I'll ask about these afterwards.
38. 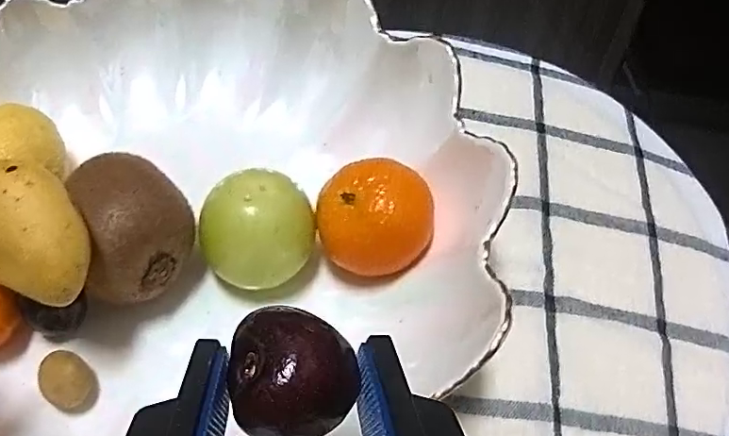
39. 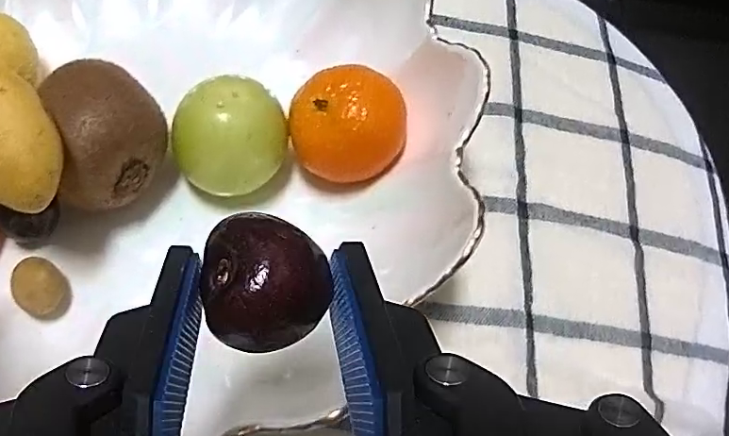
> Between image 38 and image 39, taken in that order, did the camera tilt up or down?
down
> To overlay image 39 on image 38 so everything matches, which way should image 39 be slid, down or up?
down
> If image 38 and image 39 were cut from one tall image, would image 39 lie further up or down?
down
